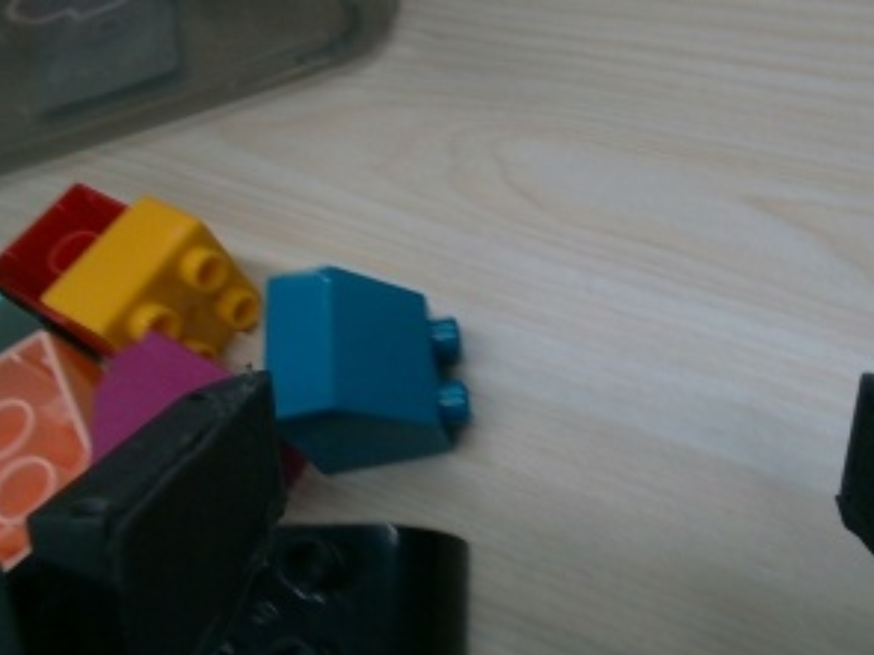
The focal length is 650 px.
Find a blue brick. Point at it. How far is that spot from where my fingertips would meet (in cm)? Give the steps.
Where the fingertips would meet: at (556, 392), depth: about 11.2 cm
Blue brick: at (359, 351), depth: about 12.2 cm
Ahead = object depth - fingertip depth = 12.2 - 11.2 = 1.0 cm
Right of the fingertips: about -3.6 cm
Down from the fingertips: about -0.7 cm
Straight-line distance = sqrt(ahead^2 + right^2 + down^2) = sqrt(1.0^2 + (-3.6)^2 + (-0.7)^2) = 3.8 cm
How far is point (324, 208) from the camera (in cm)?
17.9
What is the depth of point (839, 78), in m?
0.180
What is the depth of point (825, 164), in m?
0.166
